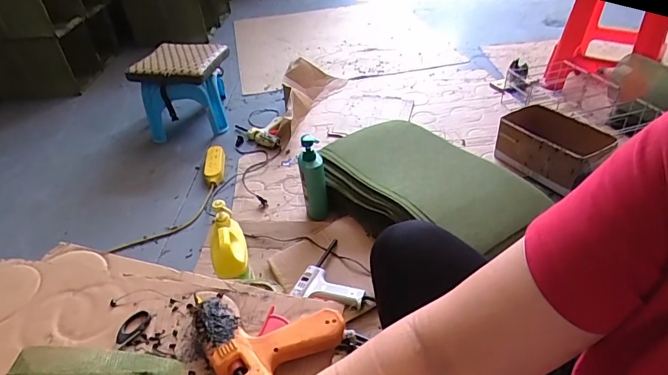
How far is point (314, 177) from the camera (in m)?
1.116
